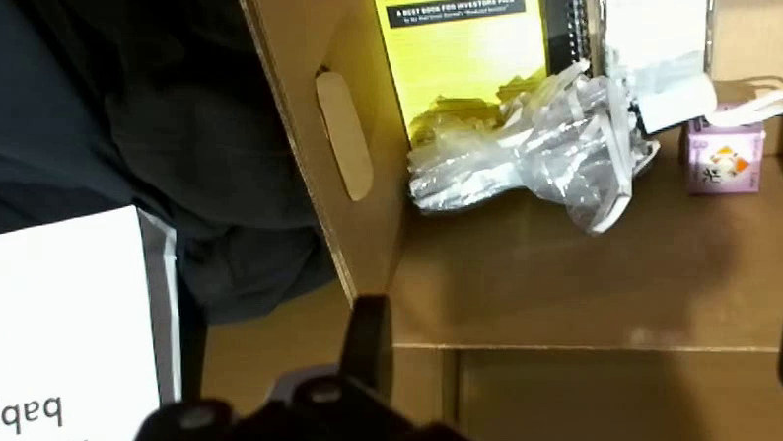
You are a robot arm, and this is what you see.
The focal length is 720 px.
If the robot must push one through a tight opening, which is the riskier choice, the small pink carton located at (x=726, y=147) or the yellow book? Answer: the yellow book
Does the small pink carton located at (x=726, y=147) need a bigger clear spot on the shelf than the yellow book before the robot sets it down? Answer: no
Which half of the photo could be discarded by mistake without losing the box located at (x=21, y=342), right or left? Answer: right
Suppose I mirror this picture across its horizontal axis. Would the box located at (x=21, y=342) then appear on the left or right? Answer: left
